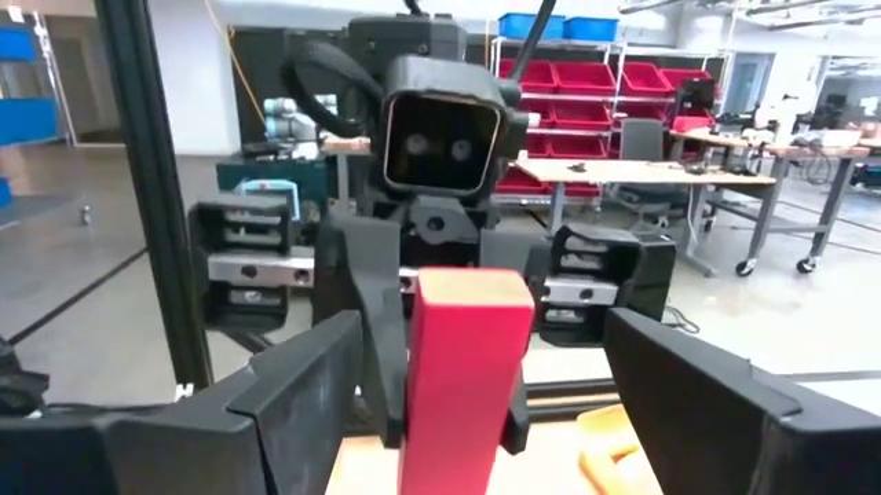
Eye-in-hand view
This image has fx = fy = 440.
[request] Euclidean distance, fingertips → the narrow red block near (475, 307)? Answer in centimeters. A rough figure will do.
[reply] 2 cm.
